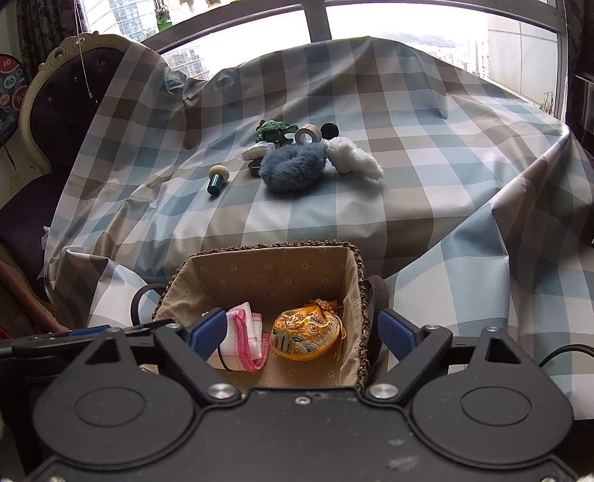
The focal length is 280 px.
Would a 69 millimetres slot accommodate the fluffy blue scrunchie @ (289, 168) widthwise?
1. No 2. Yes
1
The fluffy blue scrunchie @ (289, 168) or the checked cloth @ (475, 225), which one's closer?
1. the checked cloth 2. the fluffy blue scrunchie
1
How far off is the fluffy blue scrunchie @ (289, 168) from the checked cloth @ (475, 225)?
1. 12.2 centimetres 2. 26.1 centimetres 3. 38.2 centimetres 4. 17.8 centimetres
2
